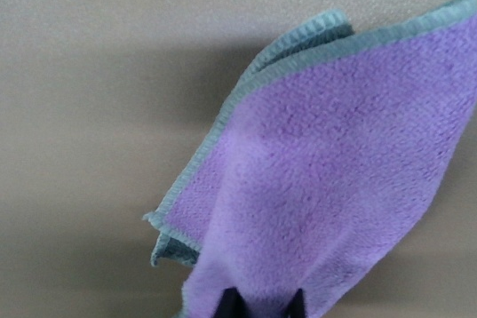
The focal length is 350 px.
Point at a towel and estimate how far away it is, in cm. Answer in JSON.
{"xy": [318, 165], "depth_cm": 12.1}
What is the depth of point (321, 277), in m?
0.146
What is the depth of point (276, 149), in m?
0.116
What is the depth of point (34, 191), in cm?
17.6
